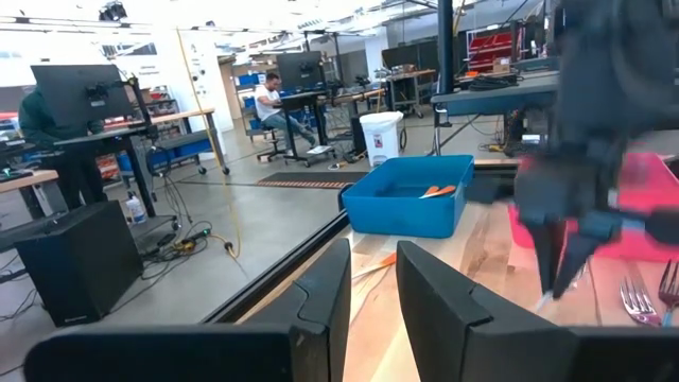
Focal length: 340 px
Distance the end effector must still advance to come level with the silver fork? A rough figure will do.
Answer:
Counting only the direction the gripper points, the silver fork is ahead of the jaw tips by 0.18 metres.
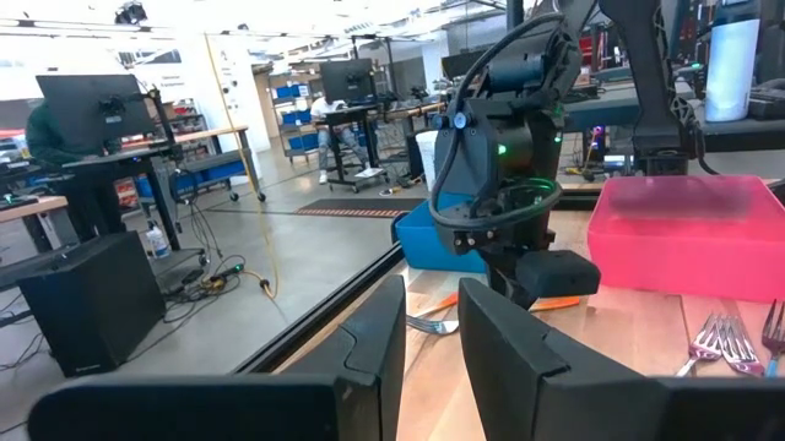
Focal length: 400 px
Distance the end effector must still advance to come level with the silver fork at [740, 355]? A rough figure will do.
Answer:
Counting only the direction the gripper points, the silver fork at [740, 355] is ahead of the jaw tips by 0.17 metres.
